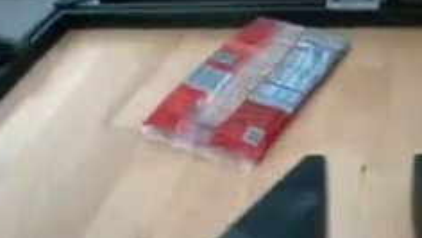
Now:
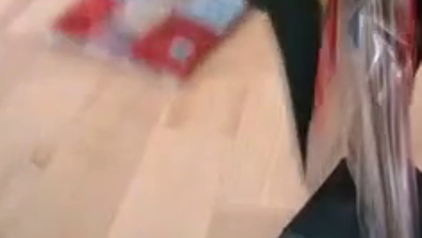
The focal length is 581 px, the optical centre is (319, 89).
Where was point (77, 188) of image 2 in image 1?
out of view
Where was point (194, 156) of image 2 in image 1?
hidden
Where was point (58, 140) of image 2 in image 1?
[155, 224]
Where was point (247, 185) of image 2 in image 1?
out of view
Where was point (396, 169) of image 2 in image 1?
moved
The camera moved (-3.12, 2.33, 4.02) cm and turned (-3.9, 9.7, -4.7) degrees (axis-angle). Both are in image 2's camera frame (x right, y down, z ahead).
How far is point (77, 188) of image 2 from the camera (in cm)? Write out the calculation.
Match in image 1: out of view, so can't triangulate
Depth ≈ 29.8 cm
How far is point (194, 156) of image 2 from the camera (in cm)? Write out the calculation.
Match in image 1: hidden, so can't triangulate
Depth ≈ 32.0 cm
